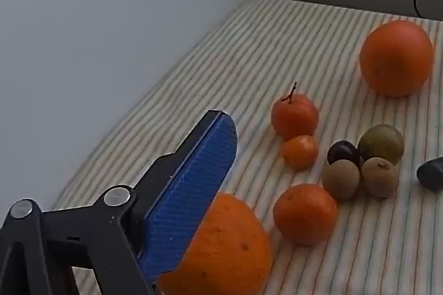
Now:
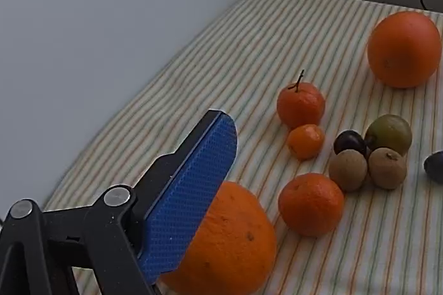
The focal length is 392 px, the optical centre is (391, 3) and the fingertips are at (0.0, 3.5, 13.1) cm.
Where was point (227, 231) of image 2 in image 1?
[222, 241]
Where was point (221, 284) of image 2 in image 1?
[217, 293]
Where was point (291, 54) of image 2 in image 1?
[285, 66]
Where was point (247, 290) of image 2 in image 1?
out of view
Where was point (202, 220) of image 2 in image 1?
[201, 224]
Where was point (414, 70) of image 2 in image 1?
[406, 79]
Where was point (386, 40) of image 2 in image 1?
[378, 49]
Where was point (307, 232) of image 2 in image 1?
[302, 241]
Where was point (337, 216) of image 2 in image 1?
[331, 224]
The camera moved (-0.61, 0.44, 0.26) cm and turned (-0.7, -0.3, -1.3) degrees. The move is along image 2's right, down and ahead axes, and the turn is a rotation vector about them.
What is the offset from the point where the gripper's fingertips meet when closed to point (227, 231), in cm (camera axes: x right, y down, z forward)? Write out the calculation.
Match in image 1: (222, 241)
Lens distortion: too large to triangulate
Depth ≈ 15.2 cm
Right of the camera ≈ -7.8 cm
Down from the camera ≈ 10.9 cm
From the fingertips = (right, down, depth) - fingertips = (-7.8, 10.9, 15.2) - (0.0, 3.5, 13.1) = (-7.8, 7.4, 2.1) cm
Is that point where the fingertips would close? no
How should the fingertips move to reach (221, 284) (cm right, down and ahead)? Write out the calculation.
Match in image 1: (217, 293)
Lens distortion: too large to triangulate
Depth ≈ 13.6 cm
Right of the camera ≈ -8.0 cm
Down from the camera ≈ 13.2 cm
From the fingertips = (right, down, depth) - fingertips = (-8.0, 13.2, 13.6) - (0.0, 3.5, 13.1) = (-8.0, 9.7, 0.5) cm
Is that point where the fingertips would close? no
